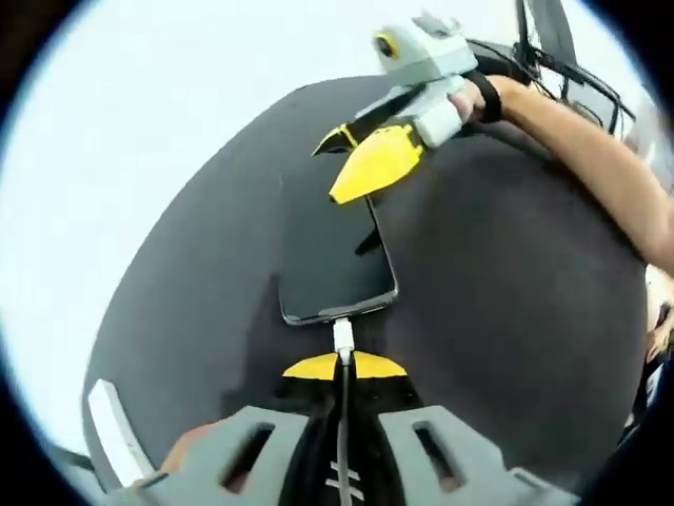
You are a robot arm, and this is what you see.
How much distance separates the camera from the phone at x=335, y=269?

roughly 14 centimeters

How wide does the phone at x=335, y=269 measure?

roughly 7 centimeters

